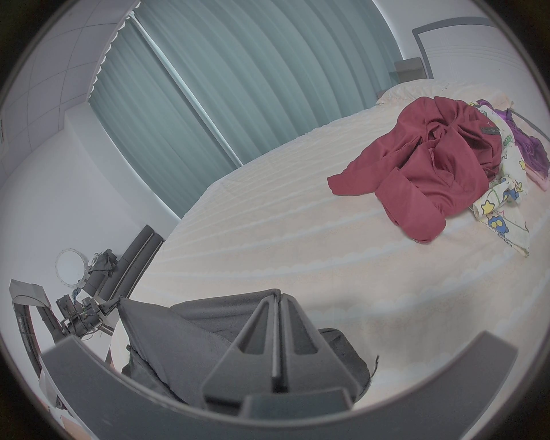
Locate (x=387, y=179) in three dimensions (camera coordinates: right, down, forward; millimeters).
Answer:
(185, -67, 203)

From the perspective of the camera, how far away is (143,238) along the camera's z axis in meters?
1.71

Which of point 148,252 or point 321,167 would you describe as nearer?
point 321,167

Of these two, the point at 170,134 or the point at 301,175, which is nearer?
the point at 301,175

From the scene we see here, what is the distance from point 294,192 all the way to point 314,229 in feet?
0.55

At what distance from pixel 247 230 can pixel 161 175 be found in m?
2.12

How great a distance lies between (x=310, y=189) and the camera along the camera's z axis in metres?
0.39

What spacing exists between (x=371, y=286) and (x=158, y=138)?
2189 mm

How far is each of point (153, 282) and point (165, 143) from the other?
1.66m

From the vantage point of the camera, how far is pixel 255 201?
52.0cm

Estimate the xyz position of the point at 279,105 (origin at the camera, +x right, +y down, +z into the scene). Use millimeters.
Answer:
(38, -970, 1067)

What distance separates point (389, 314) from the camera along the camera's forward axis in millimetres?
122

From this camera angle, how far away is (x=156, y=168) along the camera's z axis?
1646 mm

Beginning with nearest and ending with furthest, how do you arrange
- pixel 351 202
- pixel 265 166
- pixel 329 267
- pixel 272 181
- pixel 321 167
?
pixel 329 267 → pixel 351 202 → pixel 321 167 → pixel 272 181 → pixel 265 166

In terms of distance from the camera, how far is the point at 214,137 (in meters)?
1.33

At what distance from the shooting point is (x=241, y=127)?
1.24m

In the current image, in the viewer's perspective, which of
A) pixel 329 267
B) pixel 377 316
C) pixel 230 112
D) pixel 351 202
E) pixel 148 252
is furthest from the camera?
pixel 148 252

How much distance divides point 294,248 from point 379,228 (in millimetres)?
150

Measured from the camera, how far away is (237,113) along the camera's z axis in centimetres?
115.1

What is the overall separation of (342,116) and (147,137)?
2.16 metres

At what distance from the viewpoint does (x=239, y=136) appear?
1.31 metres

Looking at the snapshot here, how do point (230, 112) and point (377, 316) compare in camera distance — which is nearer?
point (377, 316)

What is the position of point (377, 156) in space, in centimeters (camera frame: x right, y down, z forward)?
(23.4, -14.5, 28.2)
